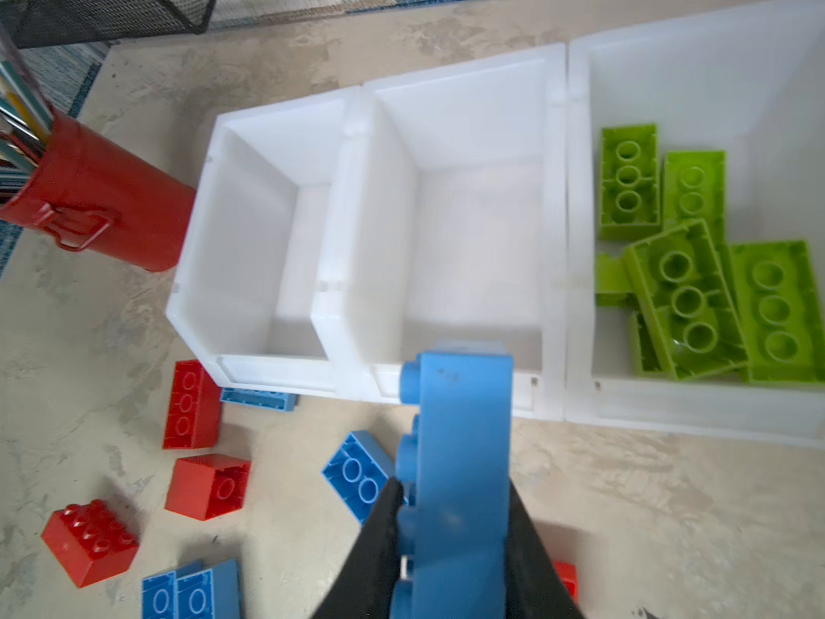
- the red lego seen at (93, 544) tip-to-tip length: 6.6 cm
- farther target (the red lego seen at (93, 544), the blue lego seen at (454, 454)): The red lego
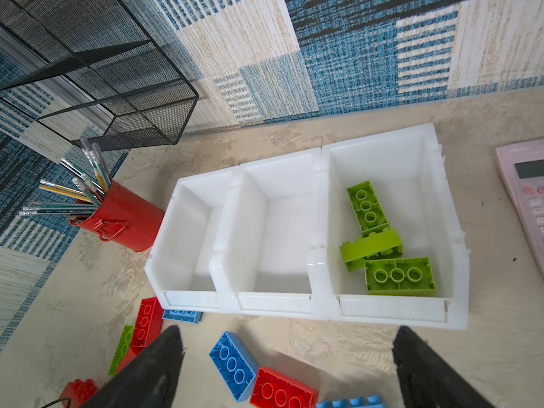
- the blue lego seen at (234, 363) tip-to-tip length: 6.8 cm
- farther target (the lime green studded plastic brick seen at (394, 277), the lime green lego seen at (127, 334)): The lime green lego
